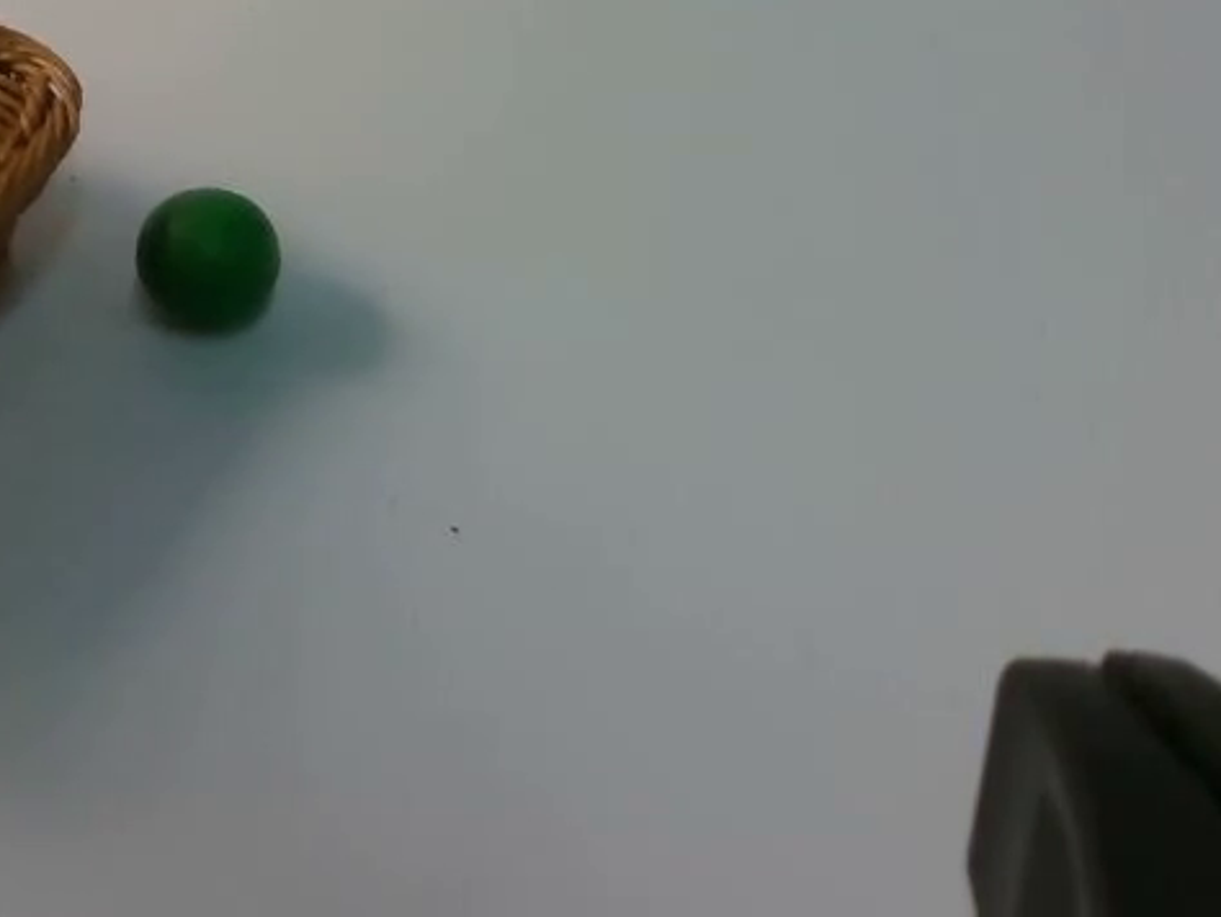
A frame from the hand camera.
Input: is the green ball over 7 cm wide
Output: No.
